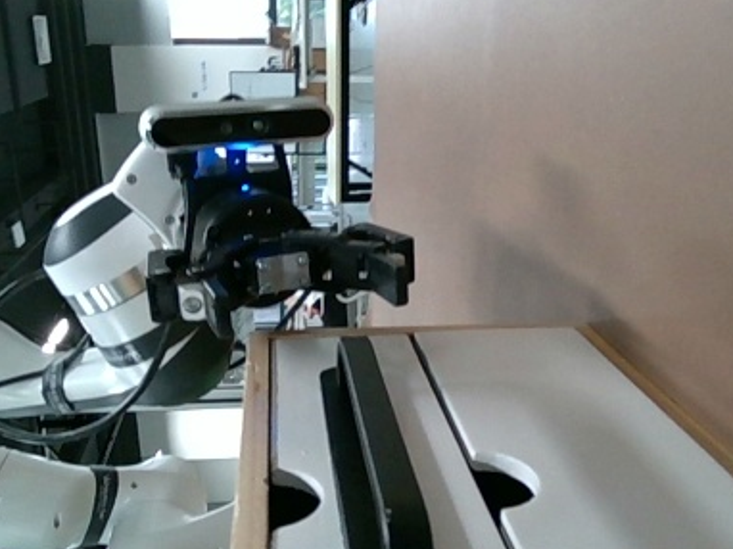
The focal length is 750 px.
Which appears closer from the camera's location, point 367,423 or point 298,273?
point 367,423

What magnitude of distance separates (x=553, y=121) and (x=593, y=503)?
31.6 cm

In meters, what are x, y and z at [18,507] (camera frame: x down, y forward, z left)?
(0.257, 0.805, 0.384)

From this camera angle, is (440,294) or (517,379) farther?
(440,294)

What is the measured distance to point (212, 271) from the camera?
0.45m

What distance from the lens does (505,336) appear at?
0.42 meters

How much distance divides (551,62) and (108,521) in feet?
2.26

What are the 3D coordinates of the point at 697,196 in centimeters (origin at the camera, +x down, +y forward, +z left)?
(-3.6, 34.1, -15.2)

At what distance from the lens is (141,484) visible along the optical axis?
2.985 ft

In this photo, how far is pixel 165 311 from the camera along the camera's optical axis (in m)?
0.47

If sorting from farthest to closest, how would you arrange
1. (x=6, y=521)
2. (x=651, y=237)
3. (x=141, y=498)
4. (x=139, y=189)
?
(x=141, y=498) → (x=6, y=521) → (x=139, y=189) → (x=651, y=237)

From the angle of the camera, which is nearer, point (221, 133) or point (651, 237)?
point (651, 237)

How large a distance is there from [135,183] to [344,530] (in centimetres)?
34.4

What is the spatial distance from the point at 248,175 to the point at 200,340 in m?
0.16

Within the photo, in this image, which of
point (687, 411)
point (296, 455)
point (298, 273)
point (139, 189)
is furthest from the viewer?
point (139, 189)

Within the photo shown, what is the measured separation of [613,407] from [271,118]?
26.3 cm

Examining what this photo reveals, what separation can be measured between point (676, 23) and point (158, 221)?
0.34m

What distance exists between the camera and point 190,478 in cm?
94.5

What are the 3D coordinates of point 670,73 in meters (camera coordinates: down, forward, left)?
(-0.097, 0.362, -0.148)

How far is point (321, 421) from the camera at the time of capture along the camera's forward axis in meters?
0.32

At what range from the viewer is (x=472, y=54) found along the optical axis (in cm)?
71.5

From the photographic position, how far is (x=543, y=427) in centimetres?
32.0

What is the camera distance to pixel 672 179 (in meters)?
0.36
